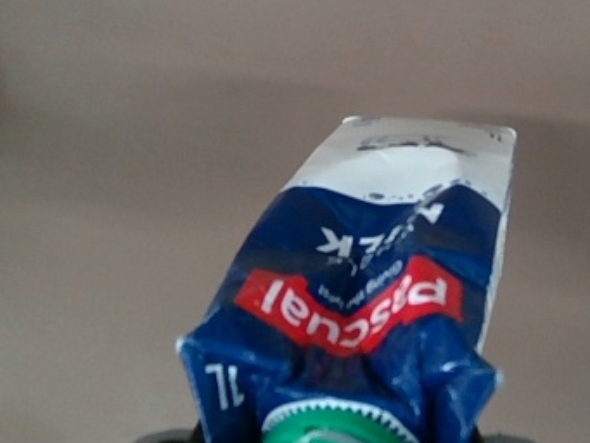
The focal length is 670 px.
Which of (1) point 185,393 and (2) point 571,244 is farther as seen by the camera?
(1) point 185,393

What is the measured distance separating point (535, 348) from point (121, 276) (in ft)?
1.07

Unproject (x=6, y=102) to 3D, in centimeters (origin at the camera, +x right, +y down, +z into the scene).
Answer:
(-21.0, -8.8, 51.7)

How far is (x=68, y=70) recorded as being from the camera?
493 mm

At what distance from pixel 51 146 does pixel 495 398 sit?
0.39 meters

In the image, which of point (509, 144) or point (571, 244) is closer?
point (509, 144)

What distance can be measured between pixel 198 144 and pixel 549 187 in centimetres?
25.0

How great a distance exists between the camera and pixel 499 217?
168 millimetres

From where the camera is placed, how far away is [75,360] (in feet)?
2.00

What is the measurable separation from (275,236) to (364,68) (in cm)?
30.4

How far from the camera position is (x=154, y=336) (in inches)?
22.76

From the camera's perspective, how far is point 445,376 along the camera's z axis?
0.12 meters

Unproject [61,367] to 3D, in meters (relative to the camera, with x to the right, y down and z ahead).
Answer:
(-0.196, 0.123, 0.617)

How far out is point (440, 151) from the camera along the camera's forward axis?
0.20 m

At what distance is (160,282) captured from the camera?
55.3 cm

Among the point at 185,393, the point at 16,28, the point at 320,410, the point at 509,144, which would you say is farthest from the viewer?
the point at 185,393

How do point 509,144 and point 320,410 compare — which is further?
point 509,144

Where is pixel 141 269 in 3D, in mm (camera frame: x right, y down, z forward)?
(-118, 36, 552)

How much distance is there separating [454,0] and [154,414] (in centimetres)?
42.9

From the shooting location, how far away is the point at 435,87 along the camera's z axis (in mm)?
431

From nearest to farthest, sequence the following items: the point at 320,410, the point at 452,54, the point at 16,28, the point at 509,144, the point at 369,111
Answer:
the point at 320,410, the point at 509,144, the point at 452,54, the point at 369,111, the point at 16,28

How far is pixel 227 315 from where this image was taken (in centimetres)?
13.1

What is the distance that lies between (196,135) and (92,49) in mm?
92
